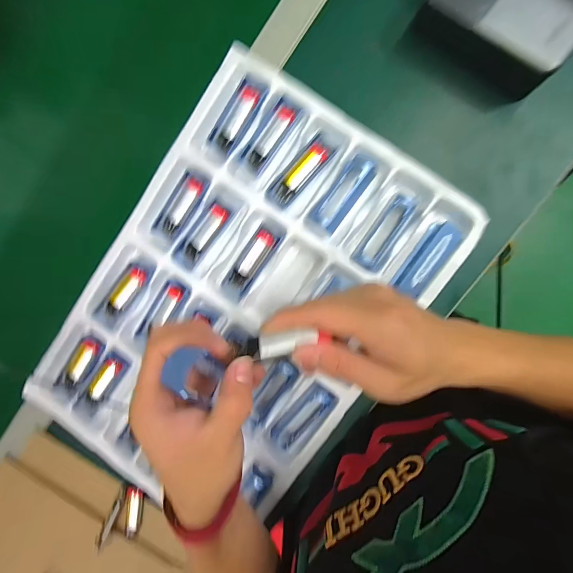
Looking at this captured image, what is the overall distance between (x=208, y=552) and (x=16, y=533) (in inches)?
16.06

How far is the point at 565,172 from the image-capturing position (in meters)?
0.325

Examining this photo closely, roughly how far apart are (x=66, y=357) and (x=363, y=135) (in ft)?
1.342

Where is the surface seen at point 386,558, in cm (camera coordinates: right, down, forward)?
(6.3, 17.2, 21.1)

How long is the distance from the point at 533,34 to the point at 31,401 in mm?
641

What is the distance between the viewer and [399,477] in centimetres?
25.4

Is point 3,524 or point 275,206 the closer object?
point 275,206

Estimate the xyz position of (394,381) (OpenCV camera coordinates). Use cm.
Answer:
(6.5, 5.7, 20.1)

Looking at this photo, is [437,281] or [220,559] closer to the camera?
[220,559]

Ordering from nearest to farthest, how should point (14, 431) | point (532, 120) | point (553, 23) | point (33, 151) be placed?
point (553, 23)
point (532, 120)
point (14, 431)
point (33, 151)

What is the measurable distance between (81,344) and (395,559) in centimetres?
36.8

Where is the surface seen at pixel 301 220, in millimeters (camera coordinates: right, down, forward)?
(16, -69, 348)

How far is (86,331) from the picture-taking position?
39.5 cm

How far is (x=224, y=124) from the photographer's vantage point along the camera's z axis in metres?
0.348

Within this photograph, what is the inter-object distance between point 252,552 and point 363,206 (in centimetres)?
33.0

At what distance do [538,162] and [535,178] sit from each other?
0.018m

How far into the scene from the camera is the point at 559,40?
0.276m

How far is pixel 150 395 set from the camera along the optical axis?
0.198m

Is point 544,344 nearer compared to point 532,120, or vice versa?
point 544,344

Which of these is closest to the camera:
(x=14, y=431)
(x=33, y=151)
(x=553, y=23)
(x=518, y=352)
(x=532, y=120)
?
(x=518, y=352)

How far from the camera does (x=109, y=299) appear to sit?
379 mm

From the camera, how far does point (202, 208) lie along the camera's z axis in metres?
0.358

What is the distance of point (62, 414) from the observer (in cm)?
39.4
